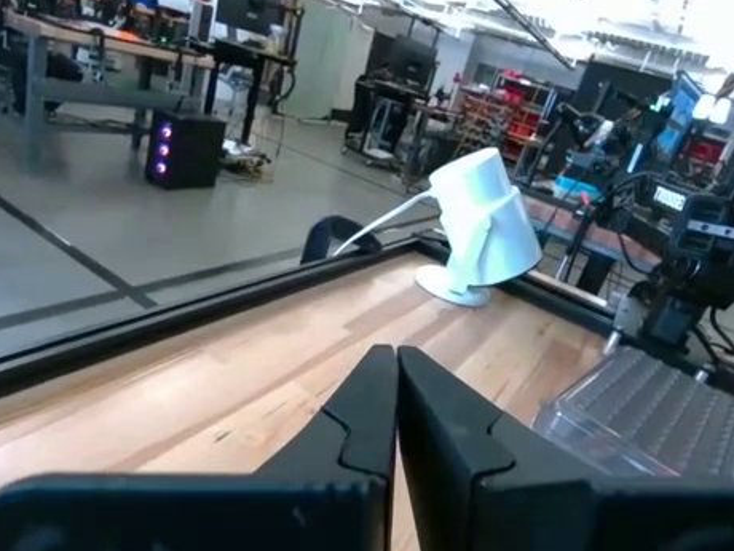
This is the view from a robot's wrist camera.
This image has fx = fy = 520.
1. Of the two, the surface at <452, 331> and the surface at <417, 15>, which is closest to the camera?
A) the surface at <417, 15>
B) the surface at <452, 331>
B)
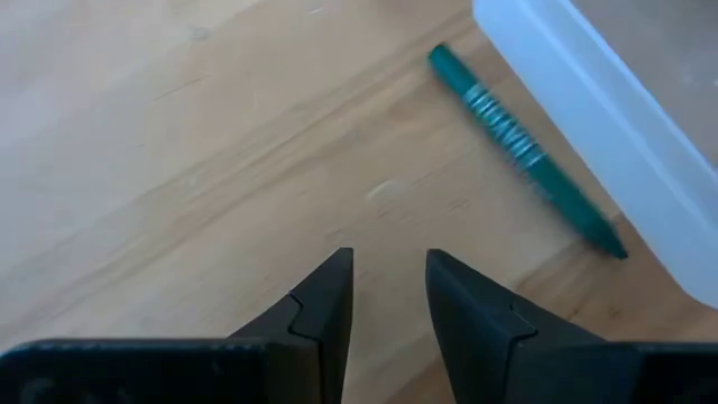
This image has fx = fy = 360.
2. Of the two, the surface at <219, 369> and the surface at <476, 267>, which is closest to the camera?
A) the surface at <476, 267>
B) the surface at <219, 369>
B)
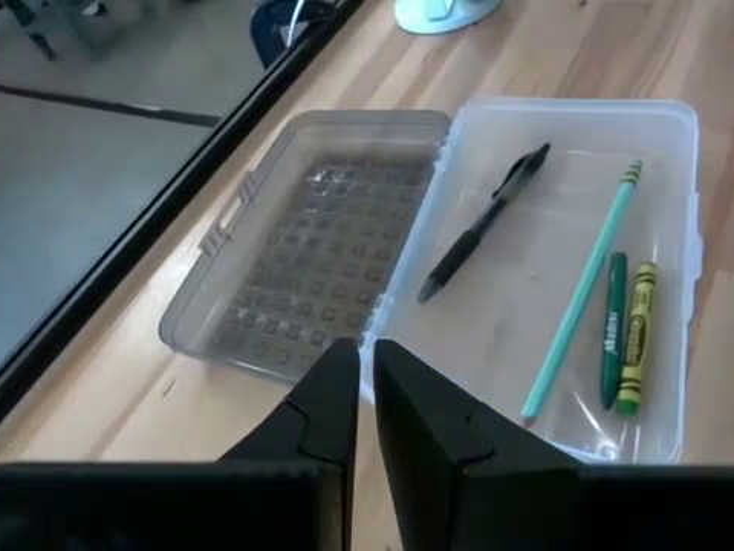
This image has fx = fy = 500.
3. Of the two, the surface at <589, 288> and the surface at <11, 155>, which is closest to the camera?
A) the surface at <11, 155>
B) the surface at <589, 288>
B)
